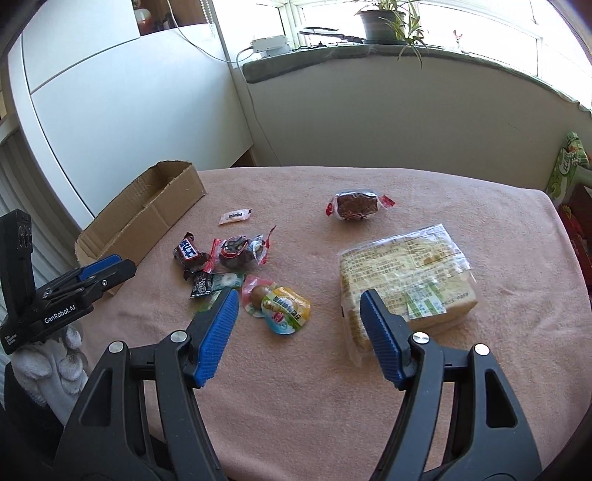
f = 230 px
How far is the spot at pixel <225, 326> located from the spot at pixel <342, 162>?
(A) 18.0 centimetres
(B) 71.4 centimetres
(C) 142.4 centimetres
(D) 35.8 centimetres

(B)

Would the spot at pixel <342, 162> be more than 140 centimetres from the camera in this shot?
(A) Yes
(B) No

(B)

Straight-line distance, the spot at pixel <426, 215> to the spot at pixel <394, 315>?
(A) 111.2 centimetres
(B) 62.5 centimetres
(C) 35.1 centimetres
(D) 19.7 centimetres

(D)

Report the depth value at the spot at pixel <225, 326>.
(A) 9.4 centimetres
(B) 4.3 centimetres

(A)

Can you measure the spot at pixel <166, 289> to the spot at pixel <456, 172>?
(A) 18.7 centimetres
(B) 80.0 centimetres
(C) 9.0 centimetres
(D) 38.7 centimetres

(B)

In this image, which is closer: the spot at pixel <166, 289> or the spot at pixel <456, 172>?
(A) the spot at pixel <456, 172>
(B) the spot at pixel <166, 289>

(B)

